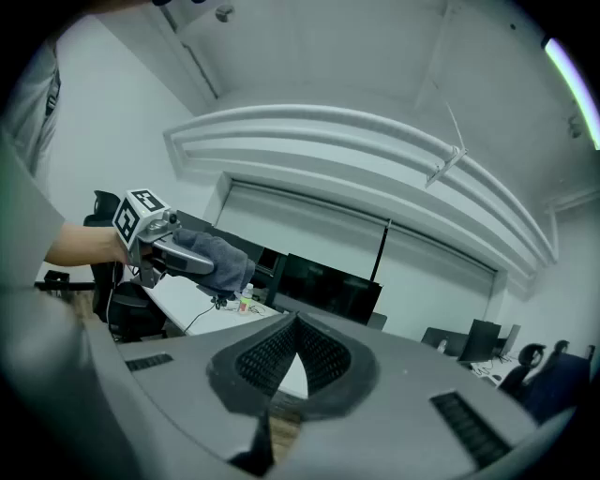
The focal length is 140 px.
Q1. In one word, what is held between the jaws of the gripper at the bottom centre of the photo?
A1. Nothing

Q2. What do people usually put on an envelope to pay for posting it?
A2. A postage stamp

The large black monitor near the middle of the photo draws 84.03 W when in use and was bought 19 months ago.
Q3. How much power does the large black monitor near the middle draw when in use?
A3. The monitor draws 84.03 W when in use.

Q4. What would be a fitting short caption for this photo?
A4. Fisheye view of an office

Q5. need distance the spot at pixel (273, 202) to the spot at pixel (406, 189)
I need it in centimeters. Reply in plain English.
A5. Best guess: 123.7 cm.

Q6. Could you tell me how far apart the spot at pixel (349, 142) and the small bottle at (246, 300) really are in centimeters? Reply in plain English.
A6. They're about 119.7 cm apart.

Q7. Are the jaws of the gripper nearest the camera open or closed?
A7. Partly open

